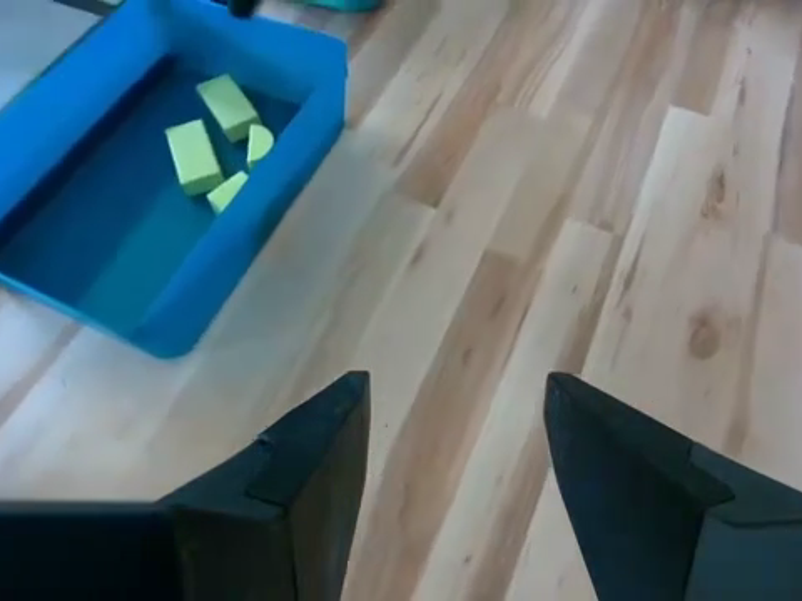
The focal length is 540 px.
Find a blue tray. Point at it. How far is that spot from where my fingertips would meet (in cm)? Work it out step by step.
Where the fingertips would meet: at (468, 400), depth ≈ 11.0 cm
Blue tray: at (166, 309), depth ≈ 29.8 cm
Ahead = object depth - fingertip depth = 29.8 - 11.0 = 18.8 cm
Right of the fingertips ≈ -14.9 cm
Down from the fingertips ≈ -1.7 cm
Straight-line distance = √(ahead² + right² + down²) = √(18.8² + (-14.9)² + (-1.7)²) = 24.0 cm
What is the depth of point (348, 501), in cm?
8.6
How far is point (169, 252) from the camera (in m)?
0.38
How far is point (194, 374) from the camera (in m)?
0.34
